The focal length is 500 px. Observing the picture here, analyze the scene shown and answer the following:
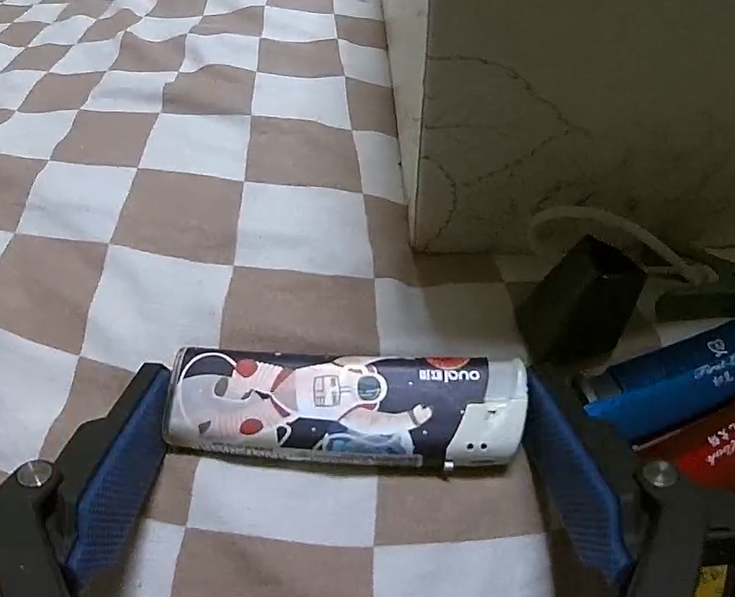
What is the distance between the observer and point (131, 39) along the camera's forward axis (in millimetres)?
222

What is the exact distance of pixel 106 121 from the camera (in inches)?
6.90

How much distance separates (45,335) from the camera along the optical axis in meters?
0.113

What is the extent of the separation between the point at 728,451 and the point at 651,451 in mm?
21

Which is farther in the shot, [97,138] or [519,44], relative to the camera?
[97,138]

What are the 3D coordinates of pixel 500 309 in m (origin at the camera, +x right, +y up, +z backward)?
(0.036, -0.003, -0.134)

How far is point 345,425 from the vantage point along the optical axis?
0.101m

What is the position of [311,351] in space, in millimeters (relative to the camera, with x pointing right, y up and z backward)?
(-13, -13, -120)

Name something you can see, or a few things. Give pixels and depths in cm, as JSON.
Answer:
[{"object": "blue case", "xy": [696, 365], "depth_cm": 10.9}, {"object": "cream container", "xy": [675, 71], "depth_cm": 9.5}, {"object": "black cap", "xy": [581, 308], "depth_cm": 10.9}, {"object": "checked bedspread", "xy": [22, 185], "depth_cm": 14.7}, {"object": "astronaut-print lighter", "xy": [346, 410], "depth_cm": 10.2}]

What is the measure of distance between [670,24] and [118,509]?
15.1 cm

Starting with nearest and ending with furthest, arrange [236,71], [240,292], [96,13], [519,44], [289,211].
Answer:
[519,44], [240,292], [289,211], [236,71], [96,13]

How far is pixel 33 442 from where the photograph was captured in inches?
3.73

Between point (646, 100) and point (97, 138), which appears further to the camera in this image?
point (97, 138)

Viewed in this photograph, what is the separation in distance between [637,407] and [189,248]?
0.126m

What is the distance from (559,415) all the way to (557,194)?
0.215ft

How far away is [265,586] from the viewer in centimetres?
8.7

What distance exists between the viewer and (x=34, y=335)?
112 mm

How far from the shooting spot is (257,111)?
18.3 centimetres
